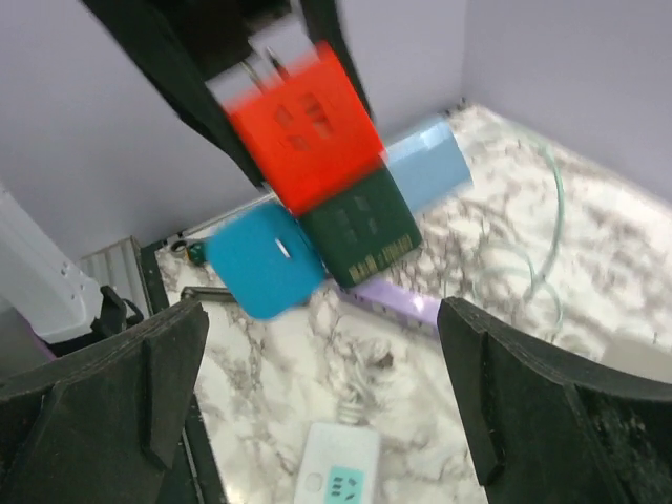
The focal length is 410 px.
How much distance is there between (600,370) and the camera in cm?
8.2

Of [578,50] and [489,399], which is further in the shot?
[578,50]

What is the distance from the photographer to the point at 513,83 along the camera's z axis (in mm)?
773

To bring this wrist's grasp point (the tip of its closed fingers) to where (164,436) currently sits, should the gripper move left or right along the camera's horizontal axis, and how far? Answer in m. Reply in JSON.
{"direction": "left", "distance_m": 0.042}

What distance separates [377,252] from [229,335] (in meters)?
0.404

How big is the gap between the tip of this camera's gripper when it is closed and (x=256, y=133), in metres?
0.096

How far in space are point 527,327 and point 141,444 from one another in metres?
0.505

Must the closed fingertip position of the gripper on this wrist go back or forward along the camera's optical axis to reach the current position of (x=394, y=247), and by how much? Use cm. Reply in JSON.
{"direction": "forward", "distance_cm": 8.3}

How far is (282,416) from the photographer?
0.487 meters

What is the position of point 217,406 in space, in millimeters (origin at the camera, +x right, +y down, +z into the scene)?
(-150, 189, 507)

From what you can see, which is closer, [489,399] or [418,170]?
[489,399]

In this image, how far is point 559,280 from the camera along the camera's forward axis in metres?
0.552

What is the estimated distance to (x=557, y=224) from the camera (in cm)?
61.8

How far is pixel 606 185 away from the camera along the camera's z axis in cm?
65.5

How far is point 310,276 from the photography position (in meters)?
0.254

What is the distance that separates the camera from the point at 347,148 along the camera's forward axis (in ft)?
0.669

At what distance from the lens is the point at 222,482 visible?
44.9 cm

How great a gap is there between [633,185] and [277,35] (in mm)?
613

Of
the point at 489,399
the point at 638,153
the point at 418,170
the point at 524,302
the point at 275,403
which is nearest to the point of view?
the point at 489,399

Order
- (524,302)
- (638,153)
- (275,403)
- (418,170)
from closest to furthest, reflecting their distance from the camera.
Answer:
(418,170)
(275,403)
(524,302)
(638,153)

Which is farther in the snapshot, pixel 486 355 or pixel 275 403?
pixel 275 403

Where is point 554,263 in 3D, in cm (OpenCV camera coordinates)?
(30.1, 1.2, 57.1)

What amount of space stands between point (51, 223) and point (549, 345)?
30.38 inches

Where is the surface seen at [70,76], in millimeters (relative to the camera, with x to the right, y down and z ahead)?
(-365, -243, 555)

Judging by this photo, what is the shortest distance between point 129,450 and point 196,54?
7.24 inches

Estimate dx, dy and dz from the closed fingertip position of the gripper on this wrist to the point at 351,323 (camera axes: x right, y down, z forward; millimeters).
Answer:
(23, 74, 409)

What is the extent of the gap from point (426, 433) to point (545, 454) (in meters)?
0.411
